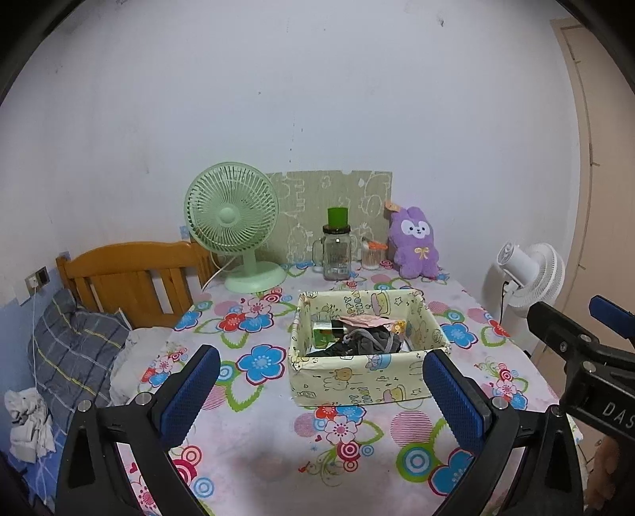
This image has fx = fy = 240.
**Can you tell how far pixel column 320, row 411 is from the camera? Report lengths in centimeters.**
29.3

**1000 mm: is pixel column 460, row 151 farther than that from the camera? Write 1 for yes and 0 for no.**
0

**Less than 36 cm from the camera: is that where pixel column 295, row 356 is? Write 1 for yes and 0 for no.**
1

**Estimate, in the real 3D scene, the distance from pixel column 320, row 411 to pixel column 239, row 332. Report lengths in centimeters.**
23.7

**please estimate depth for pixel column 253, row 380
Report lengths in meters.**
0.346

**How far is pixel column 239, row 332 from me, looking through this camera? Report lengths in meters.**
0.454

